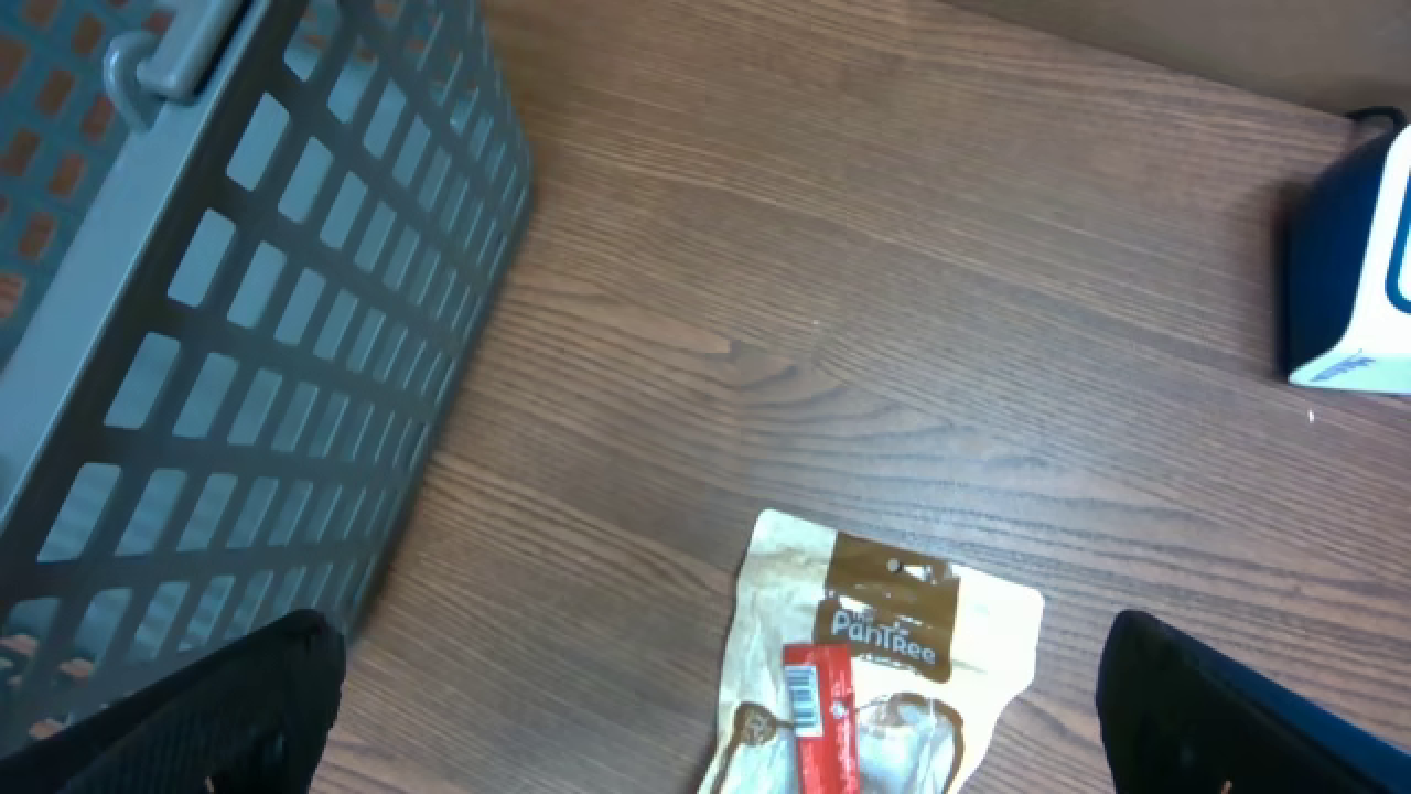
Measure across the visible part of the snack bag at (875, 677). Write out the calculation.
Actual span ≈ 14.5 cm
Edge pixels: (725, 650), (1007, 702)
Span in pixels = √((1007 − 725)² + (702 − 650)²) = 287 px
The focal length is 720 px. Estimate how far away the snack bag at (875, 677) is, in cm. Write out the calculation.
Depth = focal length × actual span / span in pixels = 720 × 14.5 / 287 = 36.4 cm
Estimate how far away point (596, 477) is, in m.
0.410
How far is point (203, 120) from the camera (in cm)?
15.6
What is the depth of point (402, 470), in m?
0.373
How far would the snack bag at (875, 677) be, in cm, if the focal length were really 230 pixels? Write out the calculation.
Depth = focal length × actual span / span in pixels = 230 × 14.5 / 287 = 11.6 cm
